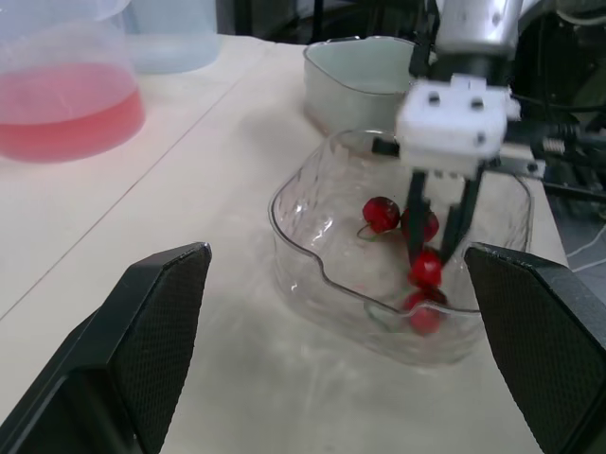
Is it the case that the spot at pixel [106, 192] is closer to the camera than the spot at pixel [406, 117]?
no

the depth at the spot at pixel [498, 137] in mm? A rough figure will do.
167 mm

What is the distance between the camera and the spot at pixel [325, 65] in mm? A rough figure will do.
469 mm

